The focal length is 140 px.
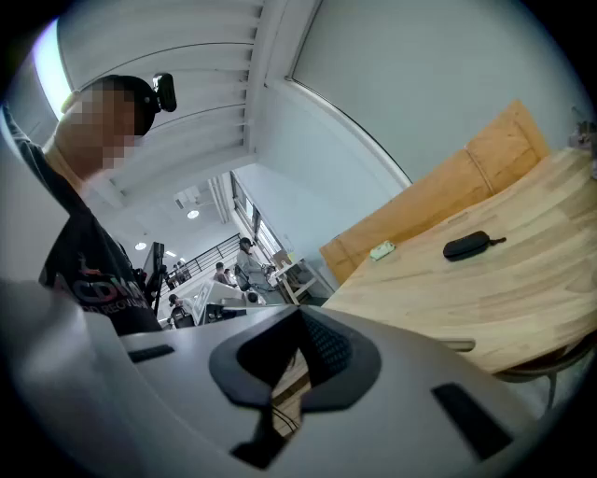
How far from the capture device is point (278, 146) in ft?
4.776

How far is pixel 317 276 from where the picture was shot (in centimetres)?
161.5

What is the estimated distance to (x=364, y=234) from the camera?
1.073m

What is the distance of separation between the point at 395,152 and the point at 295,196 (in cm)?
116.3

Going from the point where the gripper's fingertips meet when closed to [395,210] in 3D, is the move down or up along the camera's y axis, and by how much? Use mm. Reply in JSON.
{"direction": "up", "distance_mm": 206}

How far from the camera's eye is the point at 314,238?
1.795 m

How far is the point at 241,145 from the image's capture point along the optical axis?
6.068 feet

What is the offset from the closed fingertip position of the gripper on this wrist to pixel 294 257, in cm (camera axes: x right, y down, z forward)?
(-4.8, 24.0, 167.5)

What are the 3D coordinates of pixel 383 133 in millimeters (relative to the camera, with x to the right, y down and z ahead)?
(596, -708, 767)

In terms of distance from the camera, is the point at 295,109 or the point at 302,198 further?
the point at 302,198

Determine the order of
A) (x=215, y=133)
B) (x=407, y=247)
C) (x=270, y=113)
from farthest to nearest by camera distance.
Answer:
(x=215, y=133) > (x=270, y=113) > (x=407, y=247)

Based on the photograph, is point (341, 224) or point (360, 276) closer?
point (360, 276)

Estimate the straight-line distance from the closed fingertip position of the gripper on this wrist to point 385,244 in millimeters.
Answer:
889

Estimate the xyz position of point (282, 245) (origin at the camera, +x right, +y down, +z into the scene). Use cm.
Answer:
(-33.2, 21.6, 281.8)

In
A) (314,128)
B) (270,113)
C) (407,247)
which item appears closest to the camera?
(407,247)

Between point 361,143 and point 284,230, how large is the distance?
1782 mm

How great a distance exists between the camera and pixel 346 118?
889 millimetres

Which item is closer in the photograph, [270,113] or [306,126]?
[306,126]

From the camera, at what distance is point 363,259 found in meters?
1.168

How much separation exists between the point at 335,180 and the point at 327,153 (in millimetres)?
232

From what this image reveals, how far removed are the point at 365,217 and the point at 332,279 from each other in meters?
0.899

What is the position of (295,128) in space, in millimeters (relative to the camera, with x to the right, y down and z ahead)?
(-31, -1000, 1143)

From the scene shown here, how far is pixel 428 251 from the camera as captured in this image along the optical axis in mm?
483

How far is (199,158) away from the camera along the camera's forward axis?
156.5 centimetres

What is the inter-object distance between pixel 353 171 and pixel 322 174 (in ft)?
1.056

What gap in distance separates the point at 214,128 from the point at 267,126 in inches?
27.12

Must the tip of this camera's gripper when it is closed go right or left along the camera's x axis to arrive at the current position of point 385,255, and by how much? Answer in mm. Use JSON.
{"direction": "right", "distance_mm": 557}
